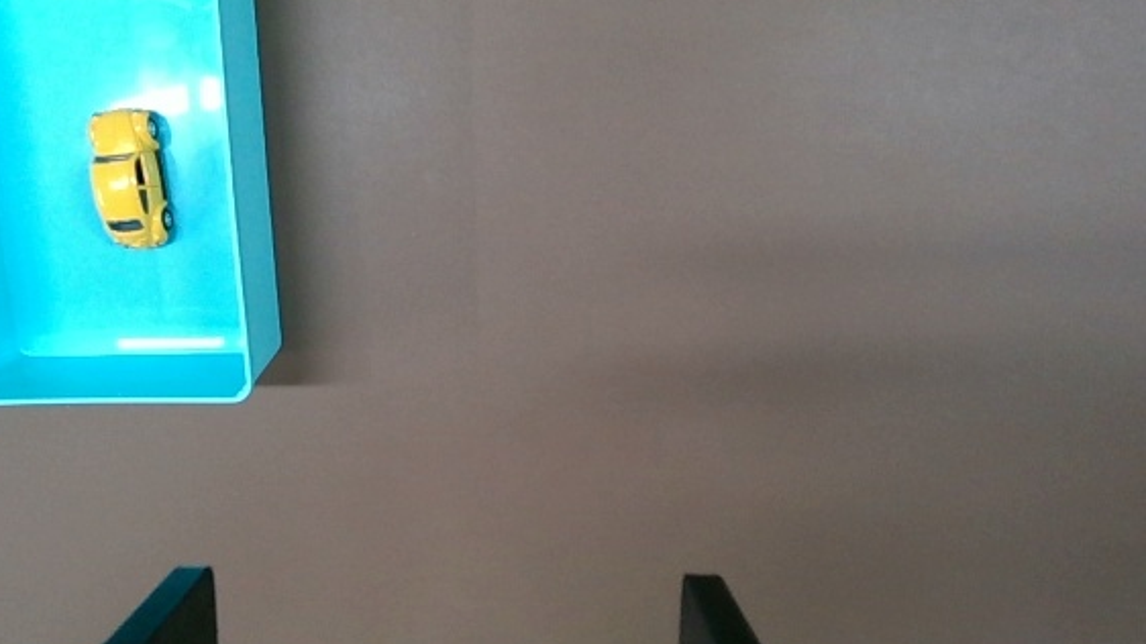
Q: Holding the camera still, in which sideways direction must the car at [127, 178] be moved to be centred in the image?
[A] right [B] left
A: A
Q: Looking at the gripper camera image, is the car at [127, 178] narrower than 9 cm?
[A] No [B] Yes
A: B
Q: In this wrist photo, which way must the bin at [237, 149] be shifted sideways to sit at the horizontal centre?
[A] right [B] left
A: A
